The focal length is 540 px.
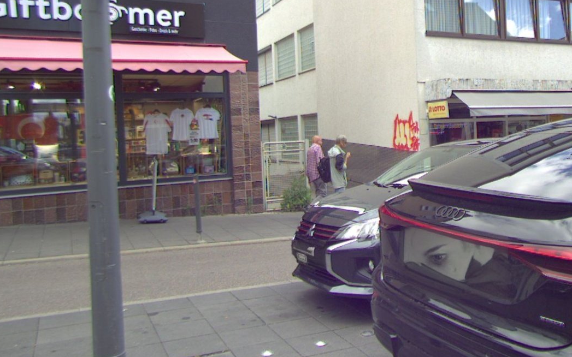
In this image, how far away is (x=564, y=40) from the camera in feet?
51.3

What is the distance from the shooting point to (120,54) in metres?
9.94

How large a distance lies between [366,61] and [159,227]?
8.69 m

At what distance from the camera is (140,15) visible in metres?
11.2

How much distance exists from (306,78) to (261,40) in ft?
20.0

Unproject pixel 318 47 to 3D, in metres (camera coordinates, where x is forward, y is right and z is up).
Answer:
(19.49, 1.19, 4.62)

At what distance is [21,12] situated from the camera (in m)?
10.5

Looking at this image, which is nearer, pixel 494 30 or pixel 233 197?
pixel 233 197

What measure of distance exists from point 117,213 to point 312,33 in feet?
36.5

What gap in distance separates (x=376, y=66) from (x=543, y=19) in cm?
568

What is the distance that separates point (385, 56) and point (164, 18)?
6452 millimetres

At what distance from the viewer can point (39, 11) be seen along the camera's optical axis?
411 inches

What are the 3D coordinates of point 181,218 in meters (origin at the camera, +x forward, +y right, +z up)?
(11.05, -1.96, -0.72)

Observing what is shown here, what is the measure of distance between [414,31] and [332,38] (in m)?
5.08

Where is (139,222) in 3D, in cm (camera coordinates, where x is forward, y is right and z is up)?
(1065, -263, -76)

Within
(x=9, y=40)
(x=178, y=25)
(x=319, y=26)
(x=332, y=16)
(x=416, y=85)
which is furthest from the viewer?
(x=319, y=26)

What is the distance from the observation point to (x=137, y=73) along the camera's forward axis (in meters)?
12.8

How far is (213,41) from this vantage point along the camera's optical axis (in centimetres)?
1158

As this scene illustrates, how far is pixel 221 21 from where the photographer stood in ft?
38.7

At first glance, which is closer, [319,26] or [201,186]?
[201,186]

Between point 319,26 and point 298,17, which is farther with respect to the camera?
point 298,17

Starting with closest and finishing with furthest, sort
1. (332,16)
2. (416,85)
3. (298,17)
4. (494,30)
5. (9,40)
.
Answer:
(9,40) → (416,85) → (494,30) → (332,16) → (298,17)

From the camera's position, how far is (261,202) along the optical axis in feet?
41.1
